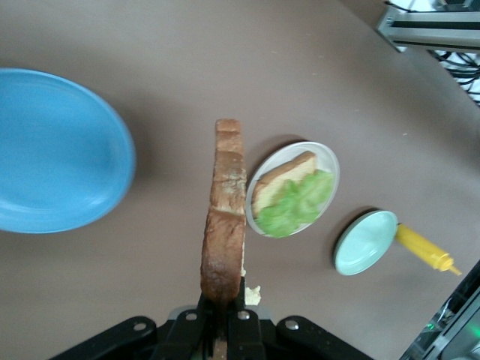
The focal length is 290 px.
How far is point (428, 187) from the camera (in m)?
0.81
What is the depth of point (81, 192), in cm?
38.4
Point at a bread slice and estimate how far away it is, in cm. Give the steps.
Pixel: (294, 170)
Edge pixels: (252, 202), (314, 153)
Span in the image = √((314 − 252)² + (202 − 153)²) = 79 px
True span ≈ 14.2 cm
Distance from the camera = focal length × true span ÷ span in the image = 290 × 14.2 ÷ 79 = 52.1 cm
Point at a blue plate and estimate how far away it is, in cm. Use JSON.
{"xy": [67, 151], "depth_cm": 35.6}
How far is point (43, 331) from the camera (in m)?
0.47
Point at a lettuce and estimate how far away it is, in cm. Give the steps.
Pixel: (294, 208)
Edge pixels: (270, 235), (325, 172)
Span in the image = √((325 − 270)² + (235 − 172)²) = 84 px
True span ≈ 16.0 cm
Distance from the camera = focal length × true span ÷ span in the image = 290 × 16.0 ÷ 84 = 55.2 cm
